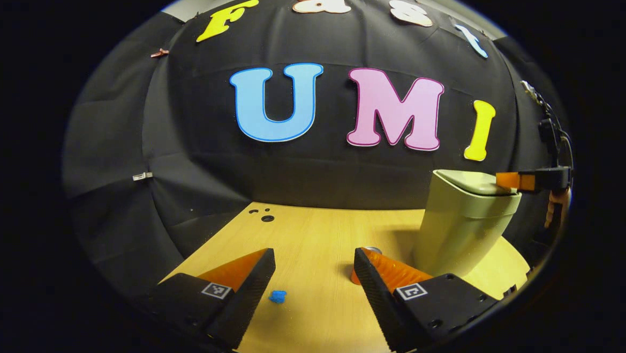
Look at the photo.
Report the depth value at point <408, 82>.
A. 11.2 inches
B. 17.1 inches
B
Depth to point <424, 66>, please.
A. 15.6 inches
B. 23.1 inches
A
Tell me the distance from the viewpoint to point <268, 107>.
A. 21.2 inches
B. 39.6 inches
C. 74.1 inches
A
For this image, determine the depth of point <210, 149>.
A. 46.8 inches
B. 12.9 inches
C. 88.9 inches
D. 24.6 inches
D
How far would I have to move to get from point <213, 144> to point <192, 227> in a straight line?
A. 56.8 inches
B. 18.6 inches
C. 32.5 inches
B
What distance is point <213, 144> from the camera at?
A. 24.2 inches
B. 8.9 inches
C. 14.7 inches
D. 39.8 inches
A
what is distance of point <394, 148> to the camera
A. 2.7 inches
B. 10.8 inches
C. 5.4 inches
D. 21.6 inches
D
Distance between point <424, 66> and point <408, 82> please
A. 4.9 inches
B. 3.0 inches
A
